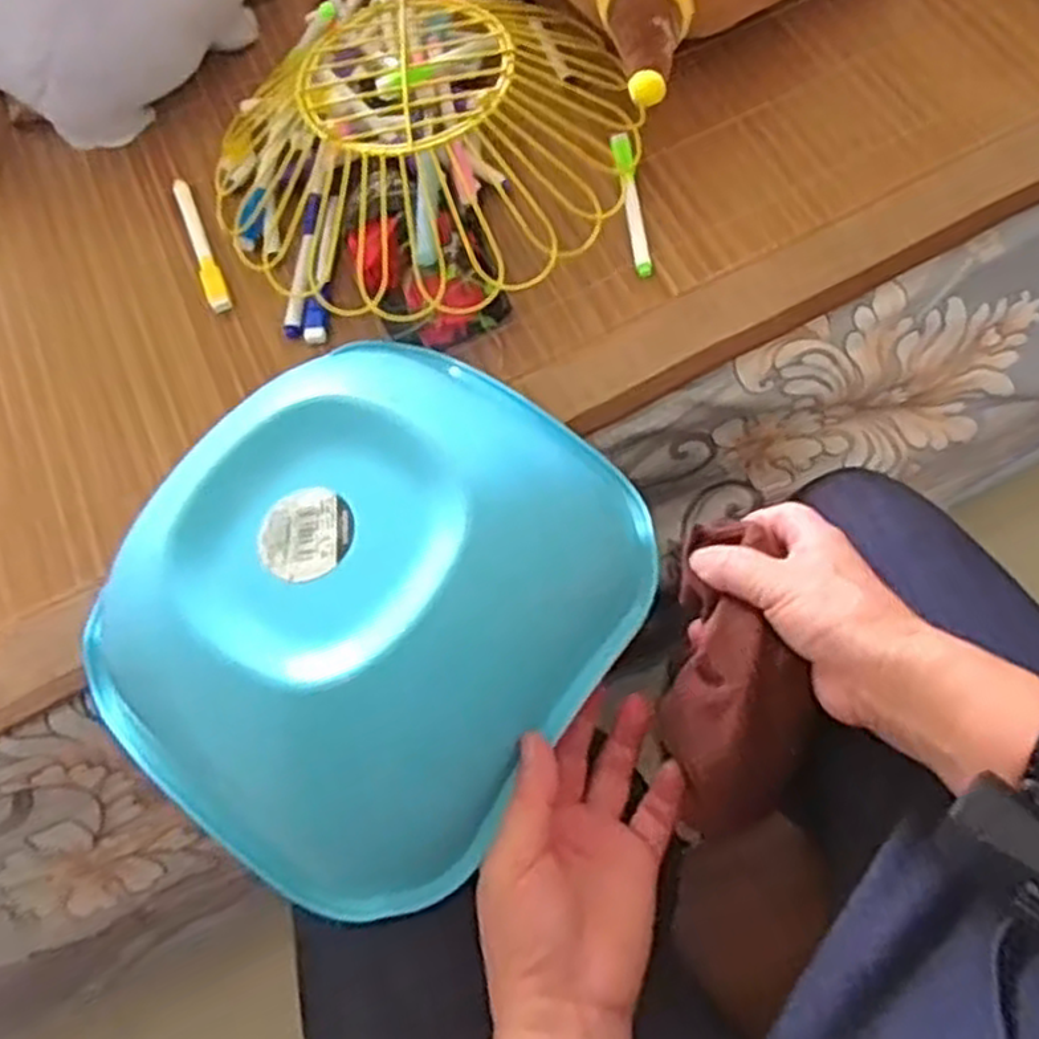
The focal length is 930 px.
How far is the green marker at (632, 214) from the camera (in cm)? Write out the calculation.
Edges: (621, 133), (646, 279)
Real size parallel to the image plane ≈ 9.7 cm
Size in pixels = √((646 − 621)² + (279 − 133)²) = 148 px
Distance from the camera = focal length × real size ÷ size in pixels = 930 × 9.7 ÷ 148 = 61.0 cm
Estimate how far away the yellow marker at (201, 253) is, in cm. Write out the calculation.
Edges: (180, 178), (222, 315)
Real size parallel to the image plane ≈ 9.4 cm
Size in pixels = √((222 − 180)² + (315 − 178)²) = 143 px
Distance from the camera = focal length × real size ÷ size in pixels = 930 × 9.4 ÷ 143 = 61.1 cm
